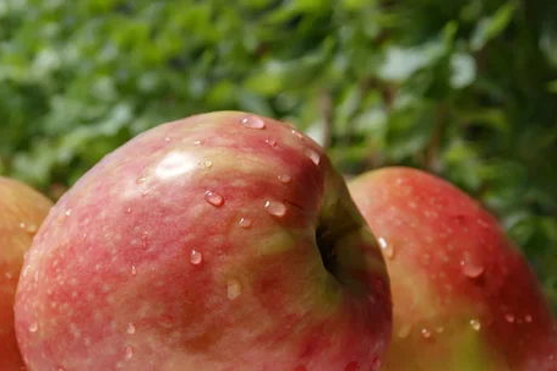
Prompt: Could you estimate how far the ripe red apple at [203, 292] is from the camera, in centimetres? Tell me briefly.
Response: Along the camera's viewing axis, the ripe red apple at [203, 292] is 26.2 cm out.

